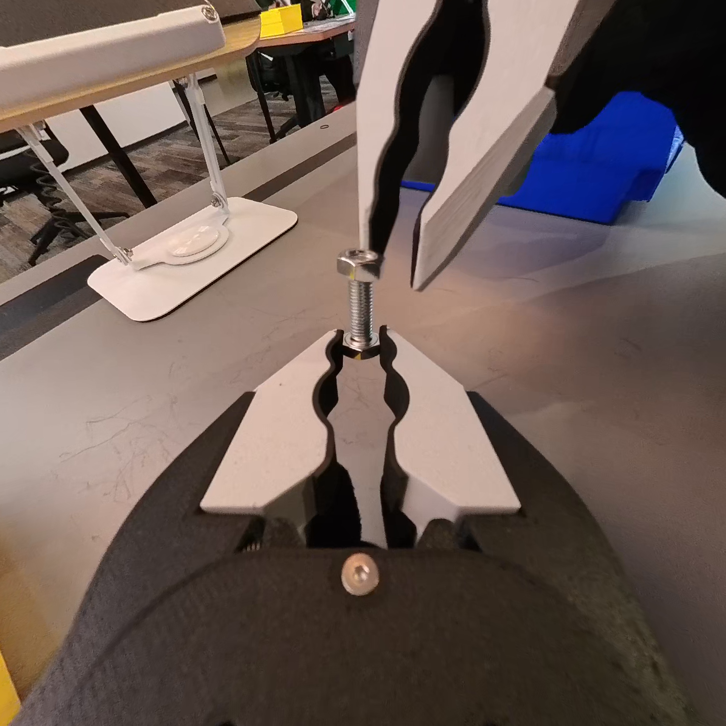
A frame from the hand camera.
i need the depth for the blue plastic bin at (589, 165)
I need it in millimetres. 264 millimetres.
Find the distance between the silver threaded steel bolt at (358, 314) and the camera. I need it in millimetres. 121 millimetres.
How far off is the grey scratched worktop at (157, 412) from whoever took this picture? I need it in millimetres. 229 millimetres.
Please report the distance between the lens and the silver hex nut at (358, 264). I need it in millimetres. 107 millimetres.
Can you measure the blue plastic bin at (589, 165) to the point at (258, 568)? I need it in millimetres. 366 millimetres.
Guess how far the folding metal stand at (188, 259) is from the lens. I need it in millimetres. 349 millimetres.
Would you say the point at (258, 568) sits under 30 millimetres away from the camera? No.
How far away from the viewer does the point at (160, 662) sit? I need it in millimetres. 41 millimetres.
